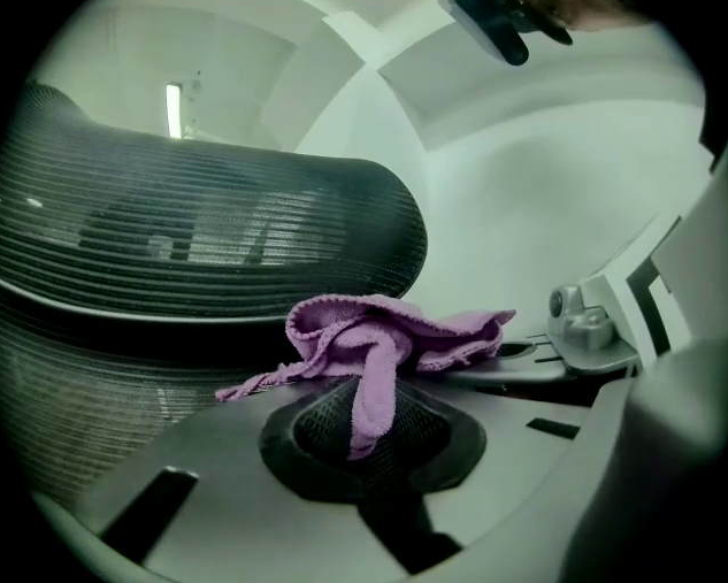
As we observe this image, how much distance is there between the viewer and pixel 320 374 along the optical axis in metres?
0.097

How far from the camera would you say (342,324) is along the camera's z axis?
99 millimetres

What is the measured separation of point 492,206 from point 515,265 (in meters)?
0.101

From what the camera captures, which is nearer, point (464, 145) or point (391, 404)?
point (391, 404)

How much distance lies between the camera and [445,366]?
0.325ft

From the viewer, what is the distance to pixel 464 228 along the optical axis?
25.0cm

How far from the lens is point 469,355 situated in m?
0.100

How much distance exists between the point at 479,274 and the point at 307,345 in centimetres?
25.1

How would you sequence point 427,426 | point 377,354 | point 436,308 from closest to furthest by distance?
point 427,426 → point 377,354 → point 436,308

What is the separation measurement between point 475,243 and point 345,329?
249 mm

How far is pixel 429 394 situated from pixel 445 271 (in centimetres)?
23.6

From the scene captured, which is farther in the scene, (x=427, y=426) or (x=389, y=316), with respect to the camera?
(x=389, y=316)

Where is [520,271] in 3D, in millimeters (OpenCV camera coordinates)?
(212, -27, 186)

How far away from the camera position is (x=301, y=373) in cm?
9.6

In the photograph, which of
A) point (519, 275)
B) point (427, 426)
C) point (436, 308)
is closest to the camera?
point (427, 426)

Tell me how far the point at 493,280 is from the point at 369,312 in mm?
216

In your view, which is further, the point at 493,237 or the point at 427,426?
the point at 493,237

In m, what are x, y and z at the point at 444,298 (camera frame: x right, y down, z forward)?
(0.131, 0.011, 0.265)

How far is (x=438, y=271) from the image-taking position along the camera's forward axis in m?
0.276

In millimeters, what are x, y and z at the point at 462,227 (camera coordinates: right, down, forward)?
(163, -107, 252)

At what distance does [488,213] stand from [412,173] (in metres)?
0.147

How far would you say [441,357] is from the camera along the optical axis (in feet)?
0.331

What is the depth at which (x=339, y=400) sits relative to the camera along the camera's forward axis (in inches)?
3.22
